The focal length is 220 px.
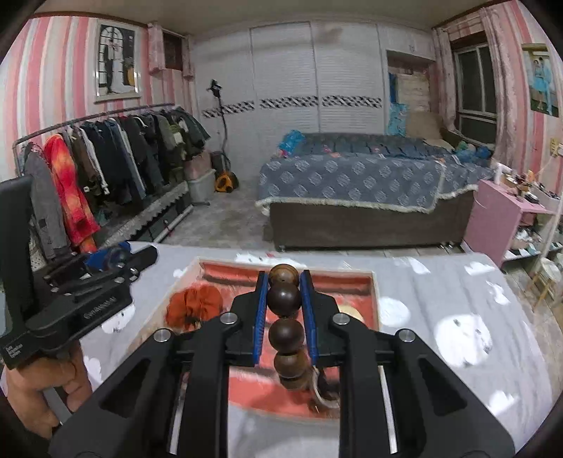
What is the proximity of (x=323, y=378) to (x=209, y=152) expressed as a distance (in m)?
3.606

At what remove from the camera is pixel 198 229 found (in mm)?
2186

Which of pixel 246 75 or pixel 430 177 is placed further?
pixel 246 75

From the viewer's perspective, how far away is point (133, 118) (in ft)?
4.586

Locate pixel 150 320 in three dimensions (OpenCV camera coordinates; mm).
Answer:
(-206, 152, 275)

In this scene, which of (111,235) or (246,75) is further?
(246,75)

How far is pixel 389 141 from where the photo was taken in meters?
2.618

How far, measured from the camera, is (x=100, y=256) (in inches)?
6.45

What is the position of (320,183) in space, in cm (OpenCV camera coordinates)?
(25.5, -26.2, 136.7)

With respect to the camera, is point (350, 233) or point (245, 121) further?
point (245, 121)

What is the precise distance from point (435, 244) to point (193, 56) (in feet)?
13.596

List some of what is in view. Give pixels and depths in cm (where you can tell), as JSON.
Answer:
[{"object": "brown wooden bead bracelet", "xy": [286, 335]}, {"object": "orange scrunchie", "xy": [194, 306], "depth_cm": 28.1}]

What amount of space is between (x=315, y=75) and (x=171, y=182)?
8.185 feet

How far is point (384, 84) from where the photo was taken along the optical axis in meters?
2.502

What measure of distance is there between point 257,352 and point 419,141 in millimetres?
3301

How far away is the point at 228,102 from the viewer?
3.020m

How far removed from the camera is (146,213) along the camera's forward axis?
177.5cm

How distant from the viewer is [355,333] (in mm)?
66
